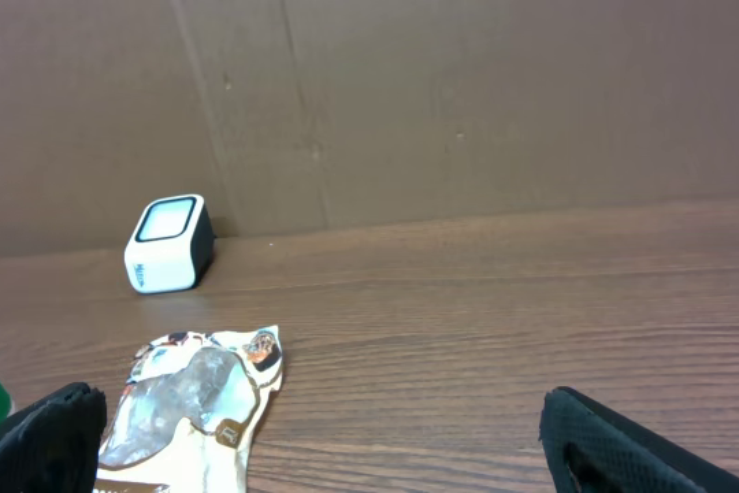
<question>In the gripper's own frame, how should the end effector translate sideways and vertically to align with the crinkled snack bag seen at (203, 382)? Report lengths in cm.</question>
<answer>10.3 cm to the left / 17.4 cm down</answer>
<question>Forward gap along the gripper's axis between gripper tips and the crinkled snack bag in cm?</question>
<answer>20.1 cm</answer>
